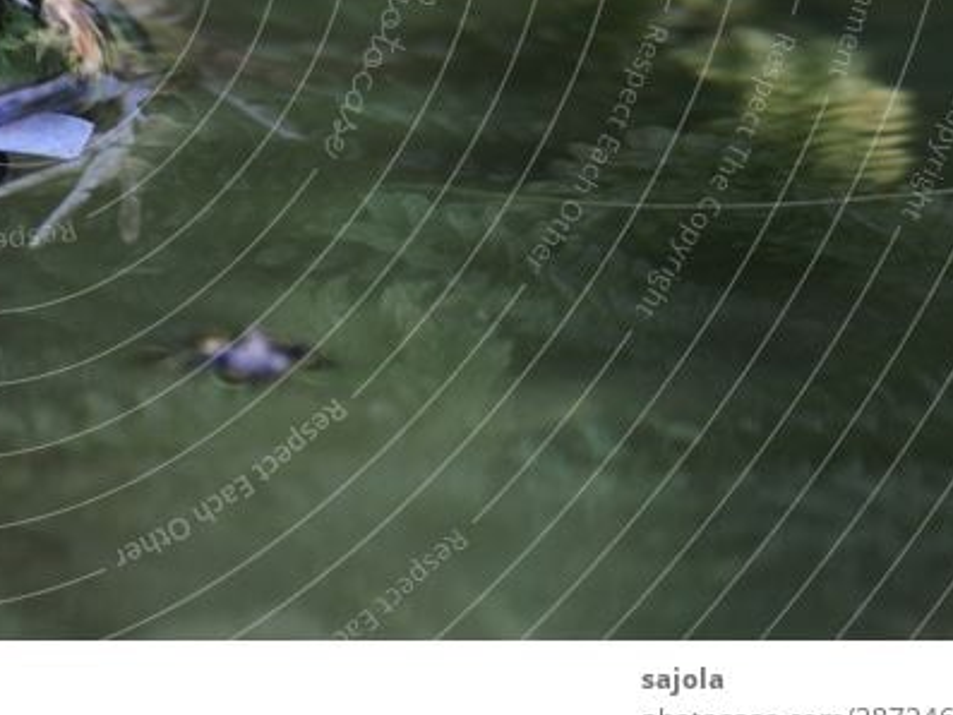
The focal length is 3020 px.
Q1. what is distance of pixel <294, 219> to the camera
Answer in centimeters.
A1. about 35.6 cm

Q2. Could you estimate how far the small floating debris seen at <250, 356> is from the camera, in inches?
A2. about 13.9 in

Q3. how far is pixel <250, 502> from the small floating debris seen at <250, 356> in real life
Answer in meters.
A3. about 0.017 m

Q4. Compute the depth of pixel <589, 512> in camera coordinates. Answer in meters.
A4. about 0.351 m

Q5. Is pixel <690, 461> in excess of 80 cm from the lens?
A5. no

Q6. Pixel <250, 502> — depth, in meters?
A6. about 0.348 m

